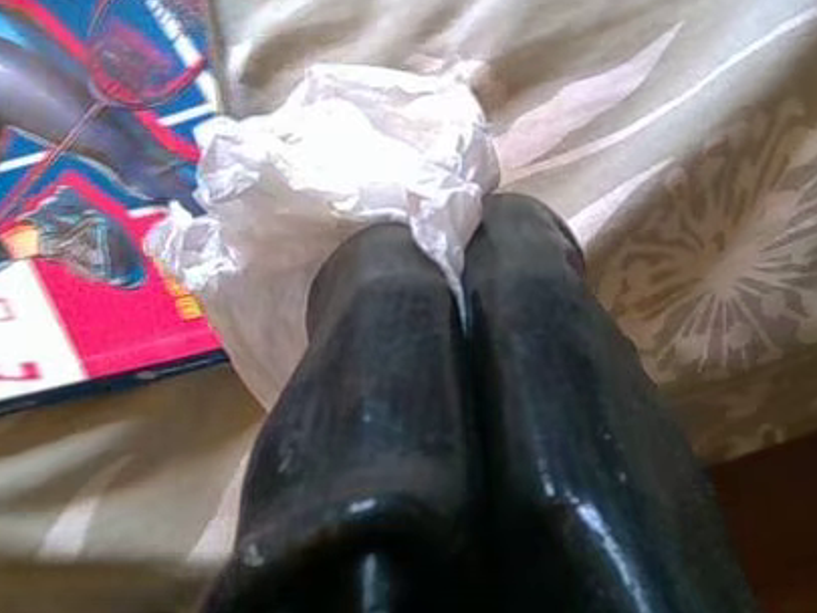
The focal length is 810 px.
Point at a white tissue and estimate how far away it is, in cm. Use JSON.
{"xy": [364, 146], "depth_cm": 9.9}
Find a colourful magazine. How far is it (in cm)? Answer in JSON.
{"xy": [5, 93], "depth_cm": 24.2}
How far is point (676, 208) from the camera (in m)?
0.228
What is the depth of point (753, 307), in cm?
24.3
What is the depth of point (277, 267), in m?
0.101
